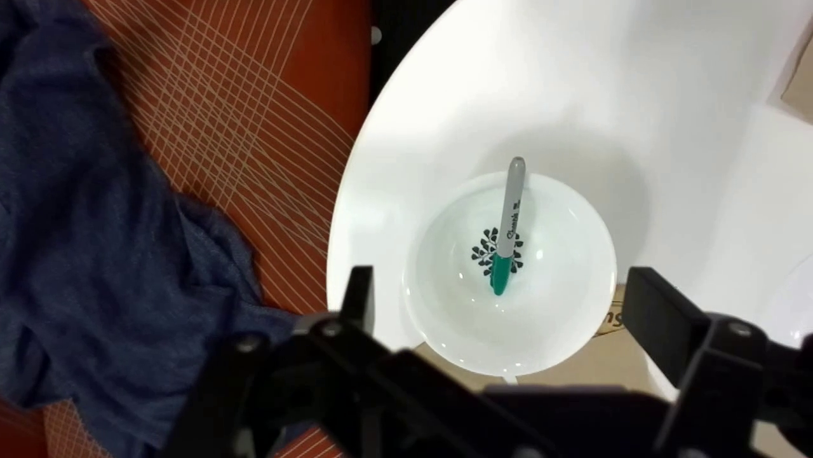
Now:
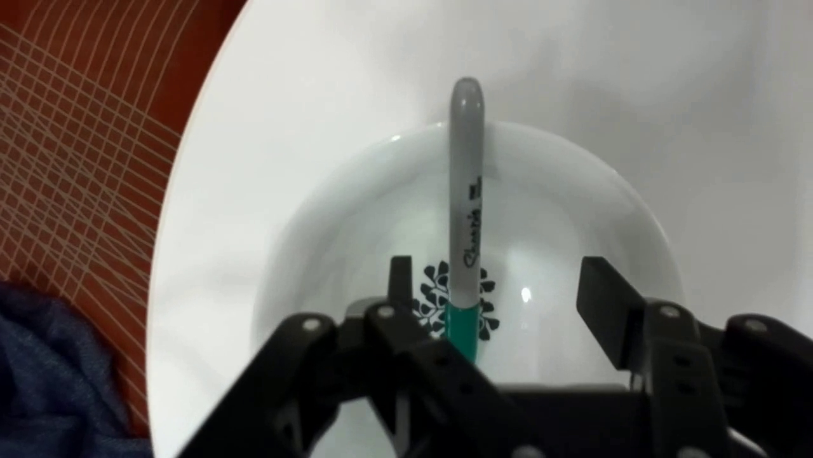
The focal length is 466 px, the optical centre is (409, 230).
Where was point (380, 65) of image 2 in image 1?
[471, 111]
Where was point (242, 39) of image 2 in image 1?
[393, 90]
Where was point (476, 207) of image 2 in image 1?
[516, 212]
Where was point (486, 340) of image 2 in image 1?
[514, 272]
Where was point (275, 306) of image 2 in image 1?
[415, 249]
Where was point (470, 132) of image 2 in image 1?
[517, 181]
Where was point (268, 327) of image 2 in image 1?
[412, 259]
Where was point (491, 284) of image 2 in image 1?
[521, 242]
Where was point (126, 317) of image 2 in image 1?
[260, 224]
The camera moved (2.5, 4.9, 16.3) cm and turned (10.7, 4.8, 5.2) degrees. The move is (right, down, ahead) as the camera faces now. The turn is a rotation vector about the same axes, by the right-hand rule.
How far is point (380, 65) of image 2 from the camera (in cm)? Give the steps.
Match in image 1: (471, 111)
Lens distortion: small
With the camera's turn undone = (471, 111) rotated by (-10.7, -4.8, -5.2) degrees = (424, 198)
Shift in y = 198 − 65 = 133 px
Pixels from centre = 198 − 230 = -32 px
Depth = (focal length × move down − pixels from centre × move ahead) ÷ shift = (466 × 4.9 − (-32) × 16.3) ÷ 133 = (2283.4 − (-521.6)) ÷ 133 = 2805 ÷ 133 = 21.1 cm
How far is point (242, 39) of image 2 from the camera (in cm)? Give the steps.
Match in image 1: (393, 90)
Lens distortion: small
With the camera's turn undone = (393, 90) rotated by (-10.7, -4.8, -5.2) degrees = (347, 184)
Shift in y = 184 − 39 = 145 px
Pixels from centre = 184 − 230 = -46 px
Depth = (focal length × move down − pixels from centre × move ahead) ÷ shift = (466 × 4.9 − (-46) × 16.3) ÷ 145 = (2283.4 − (-749.8)) ÷ 145 = 3033.2 ÷ 145 = 20.9 cm
